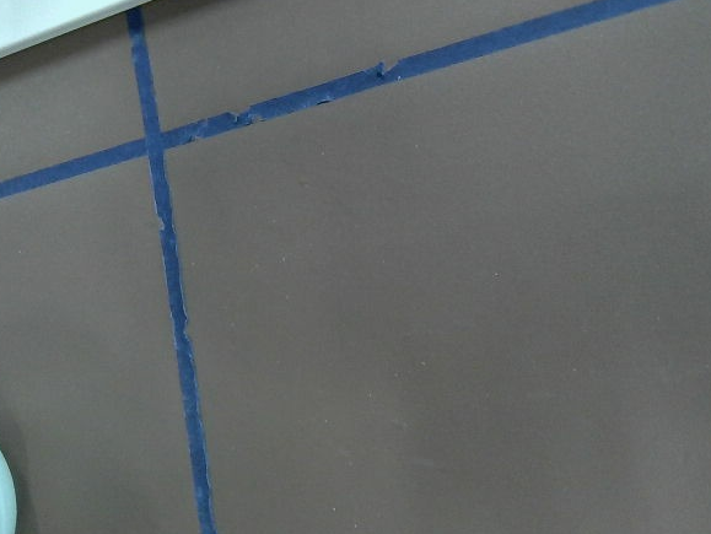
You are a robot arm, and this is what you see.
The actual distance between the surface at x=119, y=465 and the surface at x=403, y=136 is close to 9 inches.
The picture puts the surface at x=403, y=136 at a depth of 11 inches.
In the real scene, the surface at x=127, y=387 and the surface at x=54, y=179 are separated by 5 inches, point to point.
